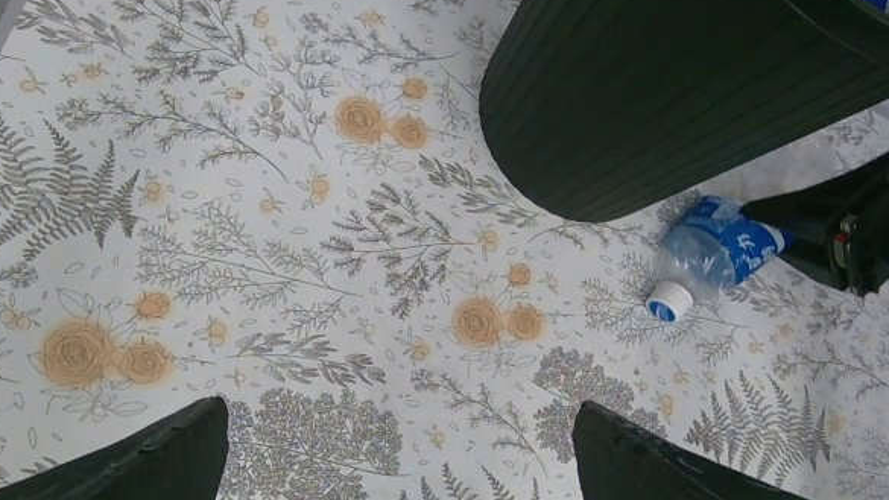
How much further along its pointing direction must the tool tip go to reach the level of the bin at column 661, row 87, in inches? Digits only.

8.9

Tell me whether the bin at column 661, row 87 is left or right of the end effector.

right

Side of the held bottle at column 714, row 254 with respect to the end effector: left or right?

right

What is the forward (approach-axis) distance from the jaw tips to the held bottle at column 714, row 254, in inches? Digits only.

11.2

